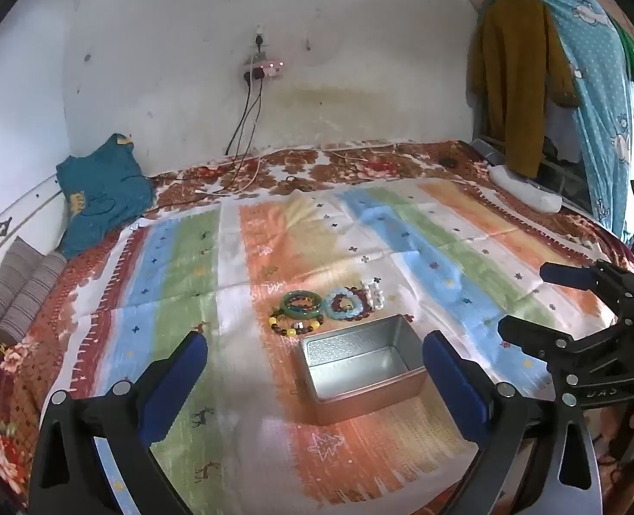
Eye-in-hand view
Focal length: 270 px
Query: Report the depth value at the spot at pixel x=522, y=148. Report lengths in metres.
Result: 0.851 meters
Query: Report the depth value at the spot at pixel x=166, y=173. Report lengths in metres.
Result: 0.982 meters
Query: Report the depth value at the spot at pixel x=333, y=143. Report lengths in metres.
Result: 1.154 meters
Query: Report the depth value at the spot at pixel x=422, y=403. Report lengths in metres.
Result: 0.279 meters
